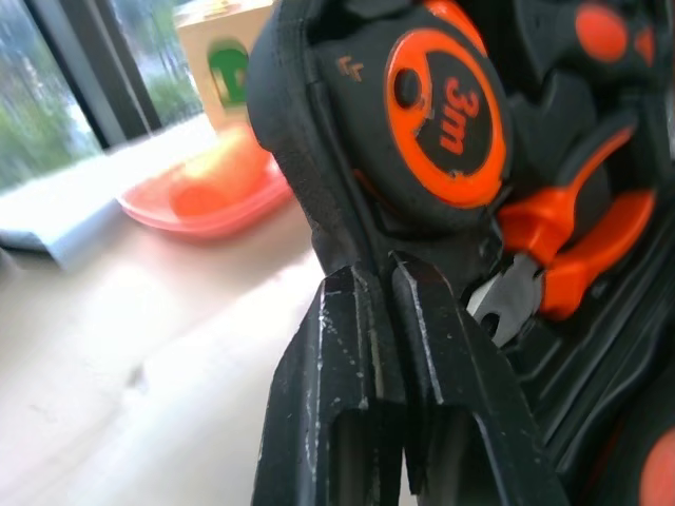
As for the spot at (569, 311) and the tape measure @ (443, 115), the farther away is the spot at (569, 311).
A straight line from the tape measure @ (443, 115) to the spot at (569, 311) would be 9 cm long.
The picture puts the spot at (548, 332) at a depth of 14 cm.
